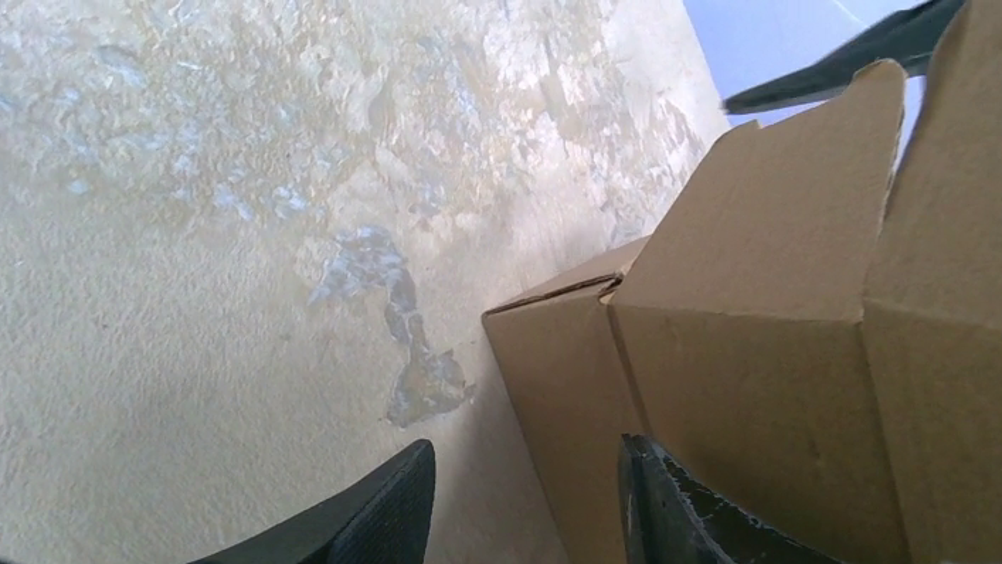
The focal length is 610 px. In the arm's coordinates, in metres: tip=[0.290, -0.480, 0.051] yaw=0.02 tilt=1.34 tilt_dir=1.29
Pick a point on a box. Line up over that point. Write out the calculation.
Box: pixel (689, 343)
Where the gripper would land: (535, 445)
Gap right in the picture ≈ -0.001 m
Gap up in the picture ≈ 0.016 m
Picture right, in the arm's axes = (cos(yaw), sin(yaw)) = (cos(0.02), sin(0.02)) = (1.000, 0.020)
Picture up, in the arm's axes = (-sin(yaw), cos(yaw)) = (-0.020, 1.000)
Move = gap right × picture right + gap up × picture up = -0.001 × (1.000, 0.020) + 0.016 × (-0.020, 1.000) = (-0.001, 0.016) m
Target = tip + move = (0.290, -0.480) + (-0.001, 0.016) = (0.289, -0.464) m
Length of the move = √((-0.001)² + 0.016²) = 0.016 m
Lined up to begin with (within 0.02 m)? 0.016 < 0.02, so yes
